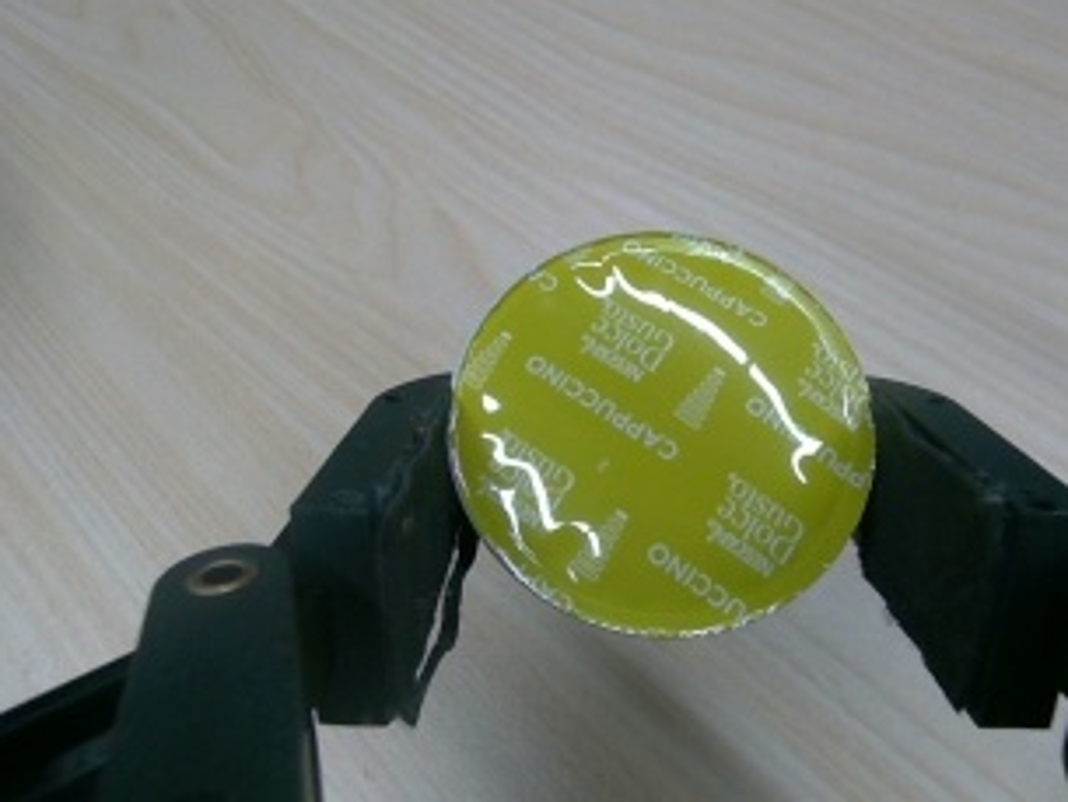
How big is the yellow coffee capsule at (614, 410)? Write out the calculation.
Physical span ~ 5.0 cm
Edge pixels: (475, 340), (854, 530)
Apparent span = sqrt((854 - 475)**2 + (530 - 340)**2) = 424 px
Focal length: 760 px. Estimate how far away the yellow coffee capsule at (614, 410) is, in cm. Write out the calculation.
Depth = focal length * physical span / apparent span = 760 * 5.0 / 424 = 9.0 cm
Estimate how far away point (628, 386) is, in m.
0.089
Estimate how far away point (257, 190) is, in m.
0.228
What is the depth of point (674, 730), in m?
0.147
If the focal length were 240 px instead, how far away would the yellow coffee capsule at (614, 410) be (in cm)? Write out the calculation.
Depth = focal length * physical span / apparent span = 240 * 5.0 / 424 = 2.8 cm
